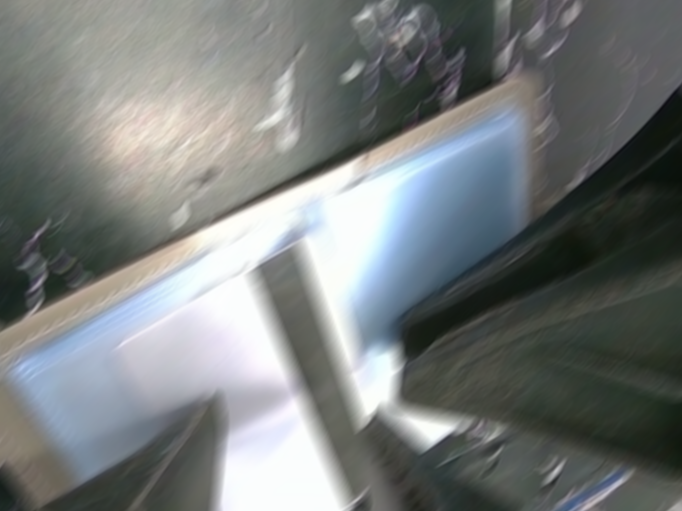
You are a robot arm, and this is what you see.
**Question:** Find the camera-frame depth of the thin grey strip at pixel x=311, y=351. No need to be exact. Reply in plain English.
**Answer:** The thin grey strip at pixel x=311, y=351 is at a depth of 0.16 metres.

